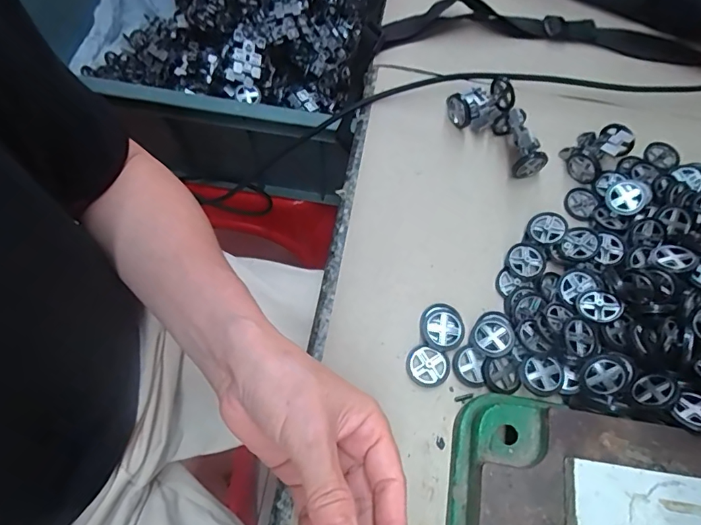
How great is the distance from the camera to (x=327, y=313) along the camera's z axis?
0.33m

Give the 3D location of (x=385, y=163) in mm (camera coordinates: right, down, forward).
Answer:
(28, -78, 377)

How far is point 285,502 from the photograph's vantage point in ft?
0.91

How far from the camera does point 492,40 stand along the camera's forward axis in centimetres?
43.2

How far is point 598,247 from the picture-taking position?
1.081ft

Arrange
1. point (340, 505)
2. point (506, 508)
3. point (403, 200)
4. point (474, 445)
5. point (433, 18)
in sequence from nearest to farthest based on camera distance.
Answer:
point (340, 505) → point (506, 508) → point (474, 445) → point (403, 200) → point (433, 18)

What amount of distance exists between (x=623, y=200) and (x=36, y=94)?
38.5 centimetres

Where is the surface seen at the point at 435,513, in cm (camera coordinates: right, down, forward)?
(5.0, 14.7, 27.7)

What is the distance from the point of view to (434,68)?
41.8 centimetres

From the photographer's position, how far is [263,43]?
0.51 metres

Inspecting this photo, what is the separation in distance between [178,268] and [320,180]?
0.31 meters

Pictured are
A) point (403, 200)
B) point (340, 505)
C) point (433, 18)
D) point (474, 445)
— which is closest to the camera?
point (340, 505)

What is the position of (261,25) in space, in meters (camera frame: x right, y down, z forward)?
(-0.095, -0.255, 0.513)

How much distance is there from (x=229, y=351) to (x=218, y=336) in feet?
0.05

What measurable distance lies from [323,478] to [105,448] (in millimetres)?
235

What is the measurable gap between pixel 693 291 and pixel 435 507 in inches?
8.33

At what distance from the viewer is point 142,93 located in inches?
19.22

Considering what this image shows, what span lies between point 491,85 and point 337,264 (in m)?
0.21

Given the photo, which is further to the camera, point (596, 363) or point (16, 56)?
point (596, 363)

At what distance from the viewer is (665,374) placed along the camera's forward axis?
281mm

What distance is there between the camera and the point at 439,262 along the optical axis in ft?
1.13

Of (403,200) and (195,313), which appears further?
(403,200)

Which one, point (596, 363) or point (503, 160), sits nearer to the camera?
point (596, 363)
